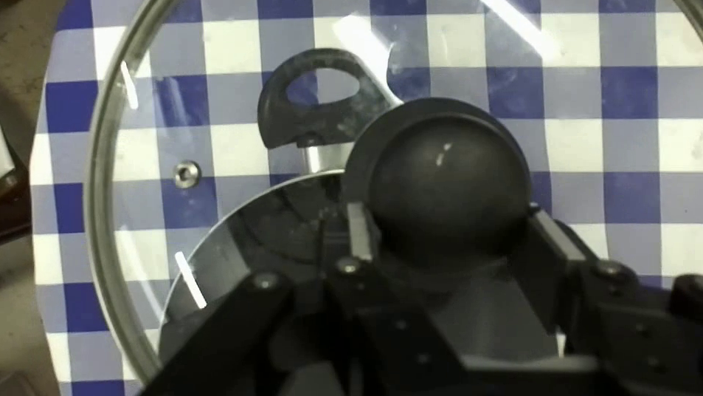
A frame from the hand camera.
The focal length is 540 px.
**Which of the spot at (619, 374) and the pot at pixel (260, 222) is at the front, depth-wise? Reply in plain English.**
Closer: the spot at (619, 374)

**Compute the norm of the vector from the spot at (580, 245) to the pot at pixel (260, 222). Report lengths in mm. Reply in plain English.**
It comes to 118 millimeters.

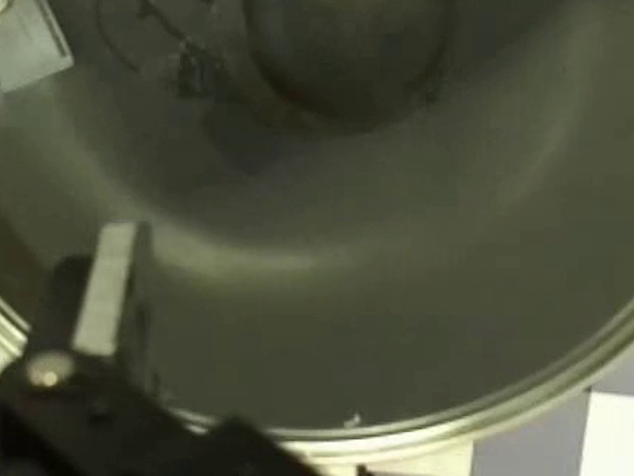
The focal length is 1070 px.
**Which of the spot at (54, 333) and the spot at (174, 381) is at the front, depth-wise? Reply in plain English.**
Closer: the spot at (54, 333)

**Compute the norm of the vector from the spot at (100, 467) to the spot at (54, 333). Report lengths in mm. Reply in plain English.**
It comes to 29 millimeters.

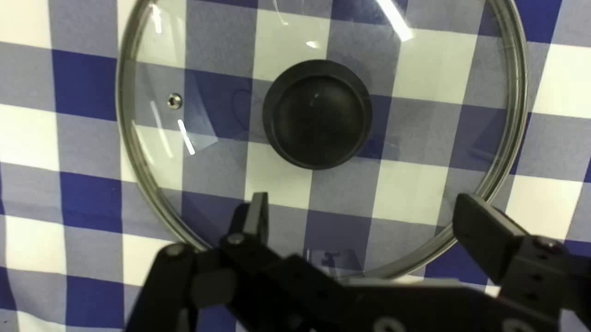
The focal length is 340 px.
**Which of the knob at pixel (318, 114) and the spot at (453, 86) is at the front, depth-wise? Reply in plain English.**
Closer: the knob at pixel (318, 114)

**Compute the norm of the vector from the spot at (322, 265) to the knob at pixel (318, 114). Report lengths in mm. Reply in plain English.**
It comes to 125 millimeters.

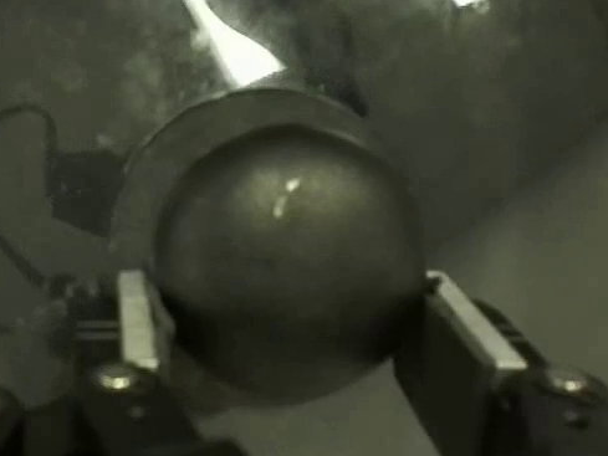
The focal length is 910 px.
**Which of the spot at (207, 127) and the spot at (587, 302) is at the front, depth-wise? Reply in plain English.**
Closer: the spot at (207, 127)

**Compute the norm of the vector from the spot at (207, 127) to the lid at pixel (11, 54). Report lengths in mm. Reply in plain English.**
It comes to 60 millimeters.

